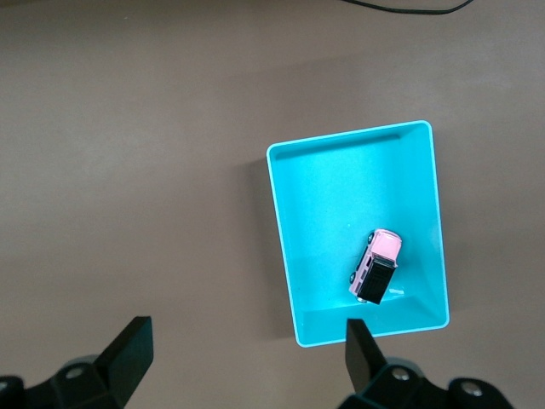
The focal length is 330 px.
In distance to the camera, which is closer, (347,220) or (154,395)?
(347,220)

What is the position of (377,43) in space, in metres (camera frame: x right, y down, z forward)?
(0.172, -0.271, 0.544)

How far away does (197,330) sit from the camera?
24.37 inches

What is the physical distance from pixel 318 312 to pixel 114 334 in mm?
389

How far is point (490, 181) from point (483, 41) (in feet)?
0.764

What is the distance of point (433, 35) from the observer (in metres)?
0.540

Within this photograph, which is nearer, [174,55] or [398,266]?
[174,55]

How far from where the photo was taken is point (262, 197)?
0.583 meters

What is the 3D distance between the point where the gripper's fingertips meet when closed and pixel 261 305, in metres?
0.463

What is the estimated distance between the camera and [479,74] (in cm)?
54.6

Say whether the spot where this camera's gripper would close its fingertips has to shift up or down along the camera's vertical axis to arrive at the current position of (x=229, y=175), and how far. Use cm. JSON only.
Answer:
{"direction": "up", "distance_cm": 11.2}

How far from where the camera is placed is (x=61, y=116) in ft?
1.883

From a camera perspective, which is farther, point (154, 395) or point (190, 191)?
point (154, 395)

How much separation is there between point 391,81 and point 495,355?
0.537m

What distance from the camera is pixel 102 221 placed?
597 mm

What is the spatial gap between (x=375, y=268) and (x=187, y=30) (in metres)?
0.507

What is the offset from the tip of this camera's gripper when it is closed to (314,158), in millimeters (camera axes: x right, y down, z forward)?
(81, -141, 411)

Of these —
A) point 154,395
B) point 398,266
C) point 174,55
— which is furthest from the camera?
point 154,395

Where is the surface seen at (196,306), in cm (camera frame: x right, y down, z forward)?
(-14.6, 18.7, 61.3)

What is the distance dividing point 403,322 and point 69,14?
0.759m

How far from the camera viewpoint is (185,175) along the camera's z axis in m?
0.582

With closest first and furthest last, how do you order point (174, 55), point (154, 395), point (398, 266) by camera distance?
point (174, 55) → point (398, 266) → point (154, 395)

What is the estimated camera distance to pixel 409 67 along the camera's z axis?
54.8cm

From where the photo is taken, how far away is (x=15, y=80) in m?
0.568

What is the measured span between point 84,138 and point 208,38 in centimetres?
27.8

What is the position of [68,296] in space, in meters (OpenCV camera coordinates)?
(-0.389, 0.172, 0.617)

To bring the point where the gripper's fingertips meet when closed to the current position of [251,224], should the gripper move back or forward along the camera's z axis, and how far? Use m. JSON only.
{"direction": "forward", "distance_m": 0.427}
